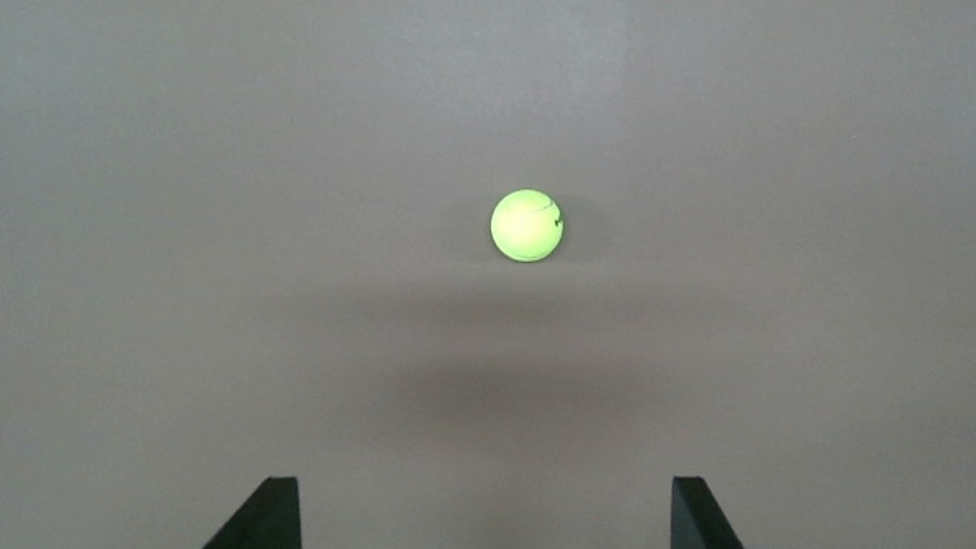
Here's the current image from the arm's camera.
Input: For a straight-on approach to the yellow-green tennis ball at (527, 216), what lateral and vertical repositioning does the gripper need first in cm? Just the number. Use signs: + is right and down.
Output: (1.0, -5.5)
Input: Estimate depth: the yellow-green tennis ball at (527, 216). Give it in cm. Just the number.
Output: 54.3
